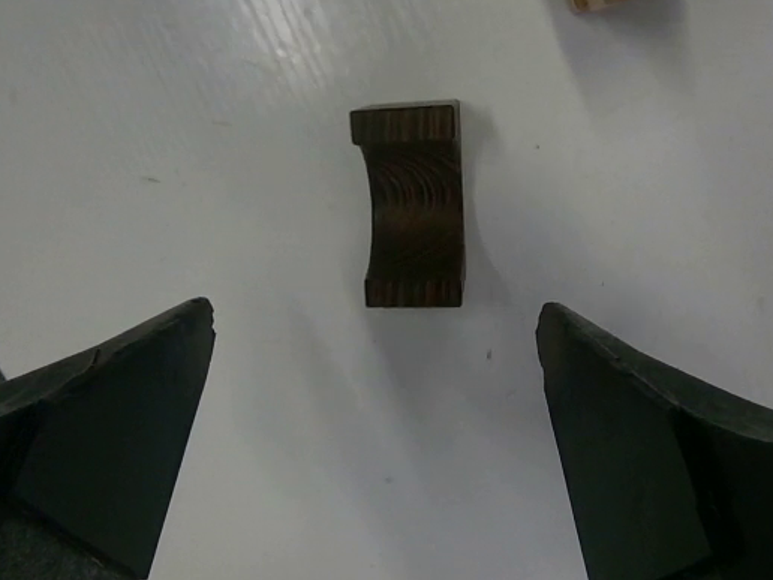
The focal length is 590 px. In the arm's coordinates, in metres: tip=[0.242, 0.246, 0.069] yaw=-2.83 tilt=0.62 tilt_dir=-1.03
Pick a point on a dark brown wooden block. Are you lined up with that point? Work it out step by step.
Dark brown wooden block: at (406, 140)
Where the gripper would land, going straight down: (393, 277)
Error right in the image ≈ 0.004 m
Error up in the image ≈ 0.041 m
Image right, in the arm's axes = (cos(yaw), sin(yaw)) = (cos(-2.83), sin(-2.83)) = (-0.952, -0.307)
Image up, in the arm's axes = (-sin(yaw), cos(yaw)) = (0.307, -0.952)
Move = error right × image right + error up × image up = 0.004 × (-0.952, -0.307) + 0.041 × (0.307, -0.952) = (0.009, -0.040) m
New position = tip + move = (0.242, 0.246) + (0.009, -0.040) = (0.251, 0.206) m
Distance to move = √(0.009² + (-0.040)²) = 0.041 m
Lined up (within 0.02 m)? 0.041 ≥ 0.02, so no
